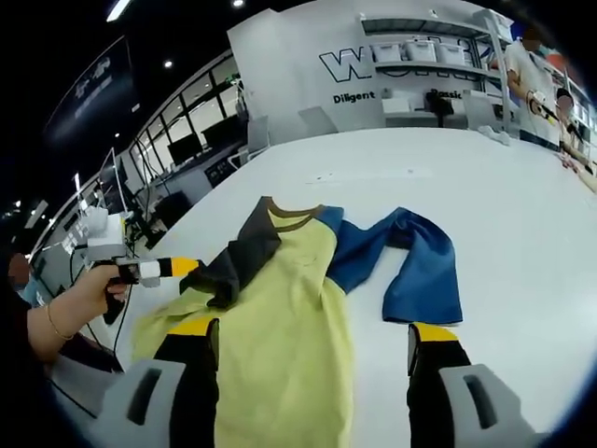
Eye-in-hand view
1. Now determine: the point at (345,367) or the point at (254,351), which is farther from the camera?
The point at (254,351).
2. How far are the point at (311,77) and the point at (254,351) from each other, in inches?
Approximately 108.7 inches.
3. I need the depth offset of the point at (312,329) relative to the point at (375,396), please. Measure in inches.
Approximately 2.7 inches.
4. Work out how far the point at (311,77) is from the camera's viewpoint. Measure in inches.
Approximately 76.3 inches.
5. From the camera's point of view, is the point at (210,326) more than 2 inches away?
Yes.
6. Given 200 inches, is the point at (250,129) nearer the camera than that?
Yes.
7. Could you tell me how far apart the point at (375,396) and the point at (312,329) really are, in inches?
Approximately 3.8 inches.
